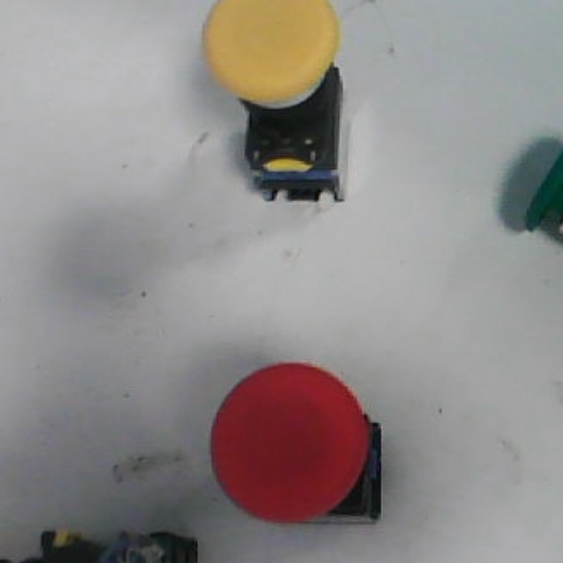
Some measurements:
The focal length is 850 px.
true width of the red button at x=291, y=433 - 3.7 cm
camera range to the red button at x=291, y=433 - 20.1 cm
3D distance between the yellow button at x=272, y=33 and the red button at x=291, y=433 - 10.8 cm
